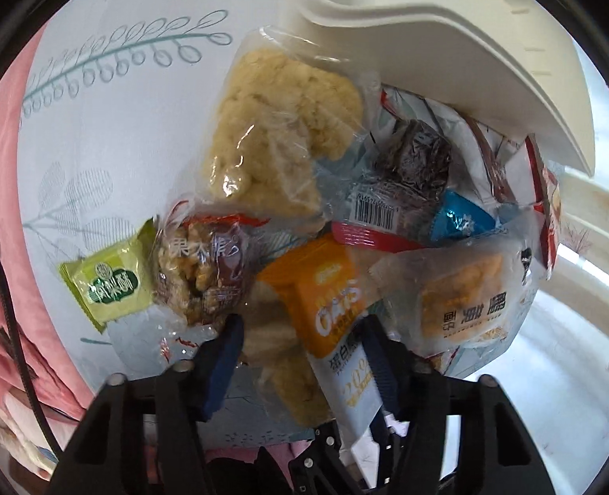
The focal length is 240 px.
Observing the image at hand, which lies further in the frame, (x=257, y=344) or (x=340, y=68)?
(x=257, y=344)

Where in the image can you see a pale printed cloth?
(104, 129)

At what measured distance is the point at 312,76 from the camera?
0.08 metres

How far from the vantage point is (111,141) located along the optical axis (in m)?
0.09

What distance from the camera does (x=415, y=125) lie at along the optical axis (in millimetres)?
112

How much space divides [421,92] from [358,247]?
0.332 ft

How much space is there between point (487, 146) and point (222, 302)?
0.18m

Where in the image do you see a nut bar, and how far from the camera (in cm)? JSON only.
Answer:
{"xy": [198, 275], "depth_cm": 9.7}

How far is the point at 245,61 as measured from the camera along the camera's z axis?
0.238 ft

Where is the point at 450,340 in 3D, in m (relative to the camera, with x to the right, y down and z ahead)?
(0.110, 0.068, 0.149)

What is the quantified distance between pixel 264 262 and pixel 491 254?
13.9 cm

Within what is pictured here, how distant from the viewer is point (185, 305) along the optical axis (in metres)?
0.10

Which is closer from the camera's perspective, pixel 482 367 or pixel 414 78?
pixel 414 78

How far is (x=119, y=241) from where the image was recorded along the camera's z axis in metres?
0.10

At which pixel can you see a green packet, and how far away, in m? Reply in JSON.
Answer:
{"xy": [108, 283], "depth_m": 0.097}

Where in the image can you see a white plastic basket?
[459,70]

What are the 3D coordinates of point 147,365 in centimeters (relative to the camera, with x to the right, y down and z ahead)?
(-11.7, 8.6, 13.7)

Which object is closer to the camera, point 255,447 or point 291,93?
point 291,93

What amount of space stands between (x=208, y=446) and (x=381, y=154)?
32.4cm

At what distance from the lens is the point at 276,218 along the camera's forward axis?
4.26 inches

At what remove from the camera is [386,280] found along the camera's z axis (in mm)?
139
